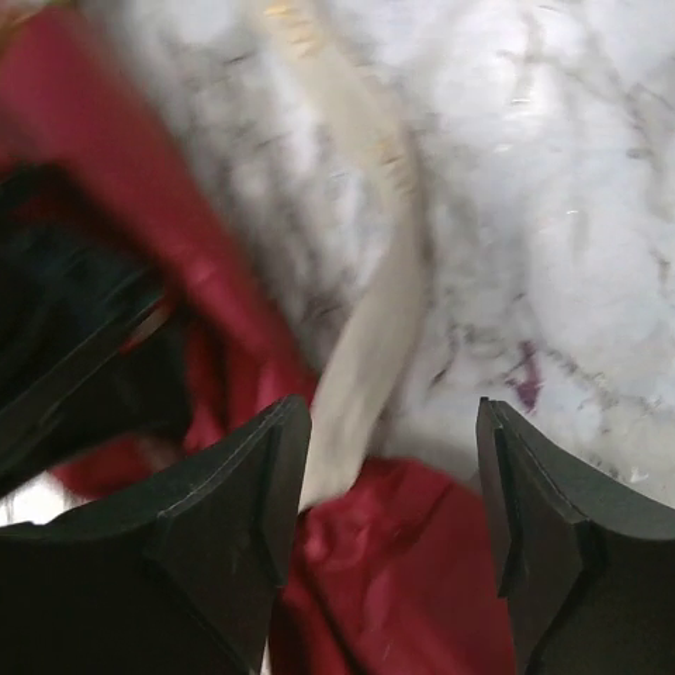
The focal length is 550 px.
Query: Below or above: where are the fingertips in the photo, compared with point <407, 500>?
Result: above
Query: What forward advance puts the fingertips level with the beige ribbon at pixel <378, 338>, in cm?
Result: 5.2
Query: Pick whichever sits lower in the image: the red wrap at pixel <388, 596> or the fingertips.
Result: the red wrap at pixel <388, 596>
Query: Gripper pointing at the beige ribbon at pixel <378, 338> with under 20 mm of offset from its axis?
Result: nope
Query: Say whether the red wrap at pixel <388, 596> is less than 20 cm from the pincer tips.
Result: yep
